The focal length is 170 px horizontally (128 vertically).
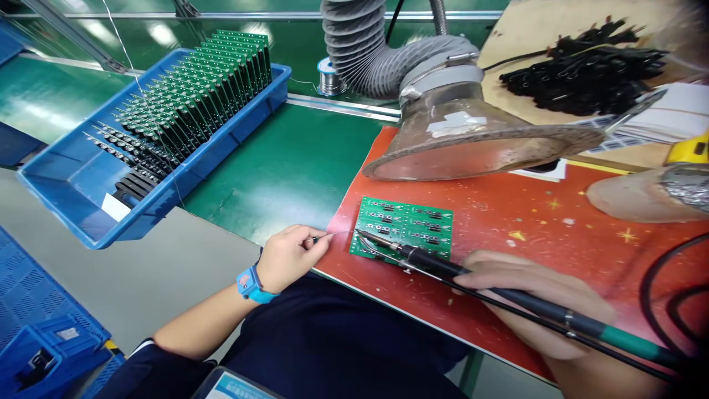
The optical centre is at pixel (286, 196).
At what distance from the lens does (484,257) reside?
163mm

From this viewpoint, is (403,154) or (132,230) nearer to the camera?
(403,154)

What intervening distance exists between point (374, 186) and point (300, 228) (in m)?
0.169

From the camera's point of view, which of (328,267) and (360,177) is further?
(360,177)

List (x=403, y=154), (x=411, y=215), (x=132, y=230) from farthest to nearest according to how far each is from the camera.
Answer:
1. (x=132, y=230)
2. (x=411, y=215)
3. (x=403, y=154)

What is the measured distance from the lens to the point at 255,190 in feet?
1.099

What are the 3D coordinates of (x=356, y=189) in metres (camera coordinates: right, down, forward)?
(0.121, -0.016, 0.298)

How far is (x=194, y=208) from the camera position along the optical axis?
13.72 inches

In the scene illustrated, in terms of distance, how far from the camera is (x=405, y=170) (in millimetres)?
267

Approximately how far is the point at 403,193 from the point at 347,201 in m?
0.093

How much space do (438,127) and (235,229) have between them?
325mm

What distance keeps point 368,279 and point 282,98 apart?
0.492 metres

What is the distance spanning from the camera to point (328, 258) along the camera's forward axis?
268 millimetres

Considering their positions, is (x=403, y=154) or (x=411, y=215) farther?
(x=411, y=215)

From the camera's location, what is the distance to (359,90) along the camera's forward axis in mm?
300

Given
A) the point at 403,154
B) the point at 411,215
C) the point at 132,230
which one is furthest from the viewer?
the point at 132,230

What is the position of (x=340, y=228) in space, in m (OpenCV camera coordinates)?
(0.088, 0.069, 0.278)

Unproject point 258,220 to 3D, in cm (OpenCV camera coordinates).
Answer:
(-5.0, 5.8, 30.9)

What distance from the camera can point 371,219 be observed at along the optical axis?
25.6cm

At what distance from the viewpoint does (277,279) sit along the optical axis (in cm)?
20.8

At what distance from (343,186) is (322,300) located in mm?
263

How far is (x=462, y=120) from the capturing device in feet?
0.503

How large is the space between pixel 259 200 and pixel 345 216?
0.157m
